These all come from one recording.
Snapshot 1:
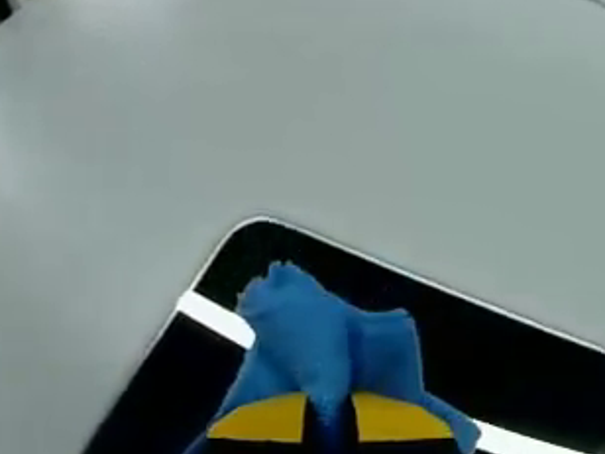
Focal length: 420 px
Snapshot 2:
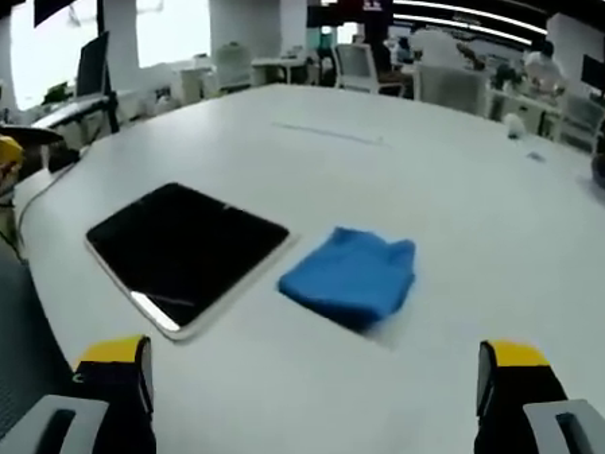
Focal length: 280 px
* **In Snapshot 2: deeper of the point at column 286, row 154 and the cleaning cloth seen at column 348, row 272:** the point at column 286, row 154
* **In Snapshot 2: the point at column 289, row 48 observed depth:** 545 cm
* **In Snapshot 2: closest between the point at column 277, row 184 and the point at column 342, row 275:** the point at column 342, row 275
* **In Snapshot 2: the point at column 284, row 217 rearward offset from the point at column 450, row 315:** 12 cm
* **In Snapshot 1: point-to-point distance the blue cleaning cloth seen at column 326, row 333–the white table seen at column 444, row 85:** 16 cm
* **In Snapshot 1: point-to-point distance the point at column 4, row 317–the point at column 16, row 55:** 31 cm
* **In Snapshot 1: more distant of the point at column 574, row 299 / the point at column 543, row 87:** the point at column 543, row 87
